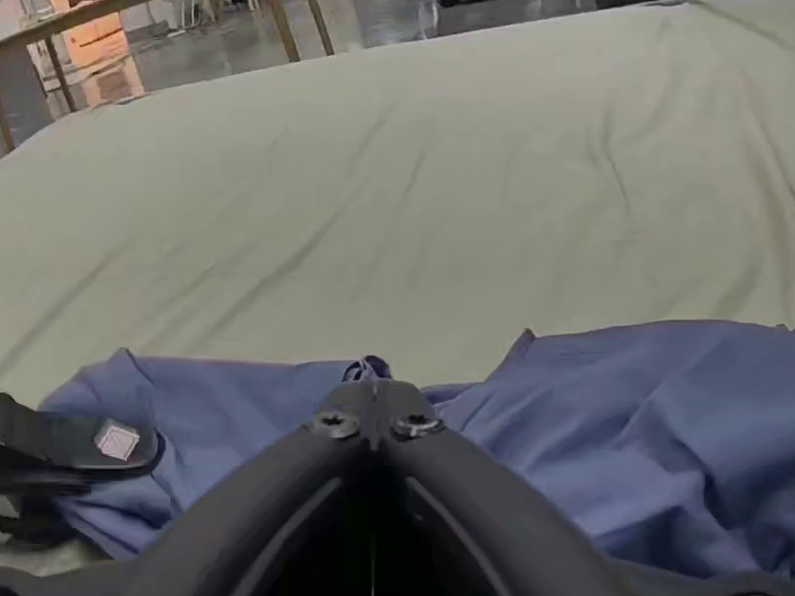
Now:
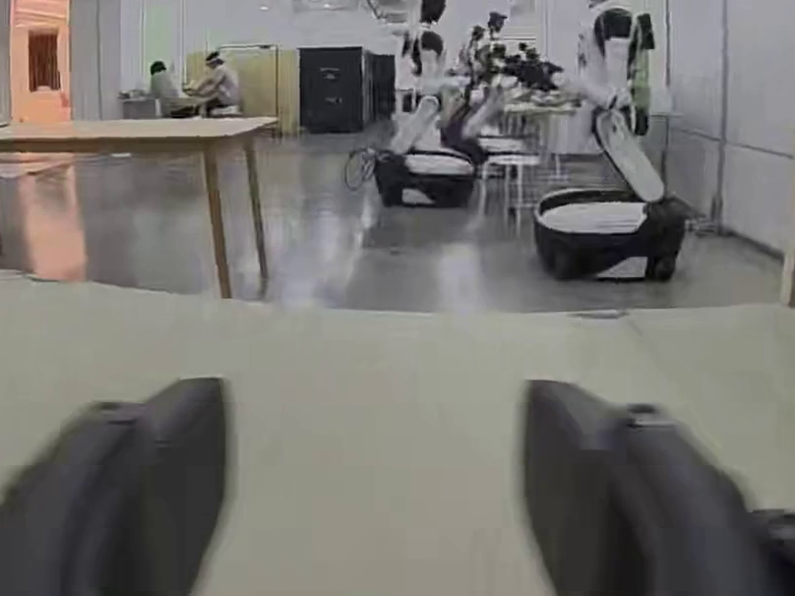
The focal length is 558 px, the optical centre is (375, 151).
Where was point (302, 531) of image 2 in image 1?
[425, 162]
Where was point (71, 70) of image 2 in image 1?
out of view
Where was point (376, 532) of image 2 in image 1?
[496, 147]
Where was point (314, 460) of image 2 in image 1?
[424, 121]
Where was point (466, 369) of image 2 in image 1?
[550, 47]
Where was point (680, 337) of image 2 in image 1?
[747, 6]
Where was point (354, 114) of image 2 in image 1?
out of view
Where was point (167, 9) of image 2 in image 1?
out of view
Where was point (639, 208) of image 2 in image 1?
out of view
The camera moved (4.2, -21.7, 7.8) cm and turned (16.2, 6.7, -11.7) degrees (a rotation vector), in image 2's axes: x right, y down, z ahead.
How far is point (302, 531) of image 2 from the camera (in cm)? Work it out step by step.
Match in image 1: (425, 162)
Lens distortion: too large to triangulate
Depth by eye ≈ 49.6 cm
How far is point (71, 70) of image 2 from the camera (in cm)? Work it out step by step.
Match in image 1: out of view, so can't triangulate
Depth by eye ≈ 672.8 cm
